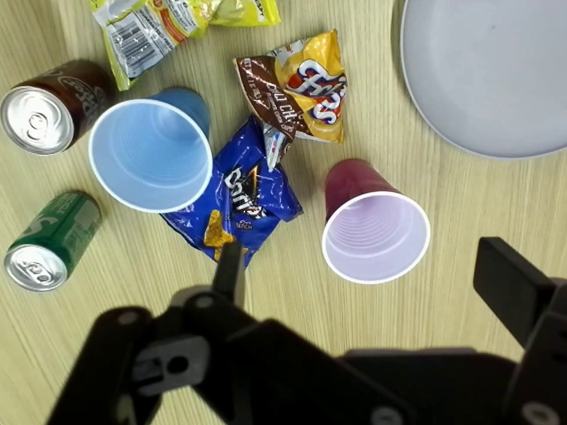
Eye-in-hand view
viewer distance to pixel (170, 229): 48.8 cm
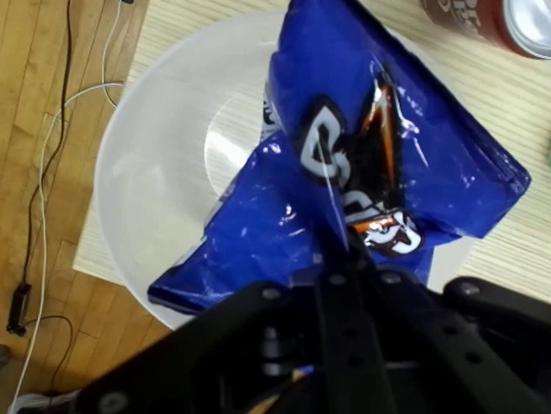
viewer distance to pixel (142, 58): 29.6 cm
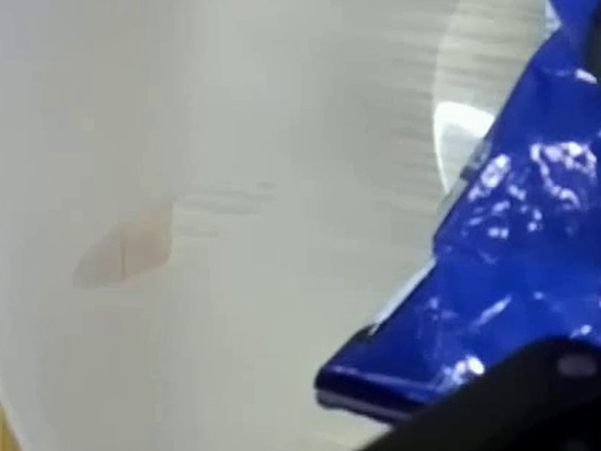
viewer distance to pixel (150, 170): 17.5 cm
